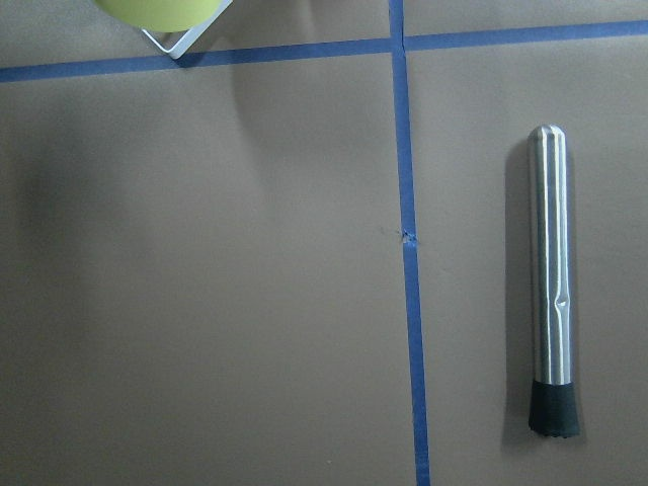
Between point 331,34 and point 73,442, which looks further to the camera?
point 73,442

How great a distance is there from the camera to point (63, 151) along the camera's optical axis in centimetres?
33.4

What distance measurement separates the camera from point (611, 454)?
34.4 centimetres

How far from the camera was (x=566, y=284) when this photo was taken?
1.048ft

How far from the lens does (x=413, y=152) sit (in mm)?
331

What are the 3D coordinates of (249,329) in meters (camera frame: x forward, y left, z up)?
(0.341, 0.054, -0.061)

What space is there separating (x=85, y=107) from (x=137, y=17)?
0.416 ft

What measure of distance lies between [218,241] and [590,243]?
0.27 meters

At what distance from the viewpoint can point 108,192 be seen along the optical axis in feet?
1.10

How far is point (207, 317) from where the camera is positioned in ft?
1.12

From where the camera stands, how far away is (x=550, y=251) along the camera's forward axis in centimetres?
31.9

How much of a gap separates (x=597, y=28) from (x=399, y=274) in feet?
0.72

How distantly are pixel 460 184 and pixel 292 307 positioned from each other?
0.485 feet

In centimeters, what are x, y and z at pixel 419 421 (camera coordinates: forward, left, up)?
(34.4, -7.0, -12.8)

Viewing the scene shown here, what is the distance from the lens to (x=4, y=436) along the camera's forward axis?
0.35 meters

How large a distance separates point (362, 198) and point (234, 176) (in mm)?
93

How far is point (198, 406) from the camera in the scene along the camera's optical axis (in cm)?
34.5

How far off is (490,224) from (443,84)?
10.3 cm

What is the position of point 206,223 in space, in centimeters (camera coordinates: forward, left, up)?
(33.6, 8.5, 1.6)
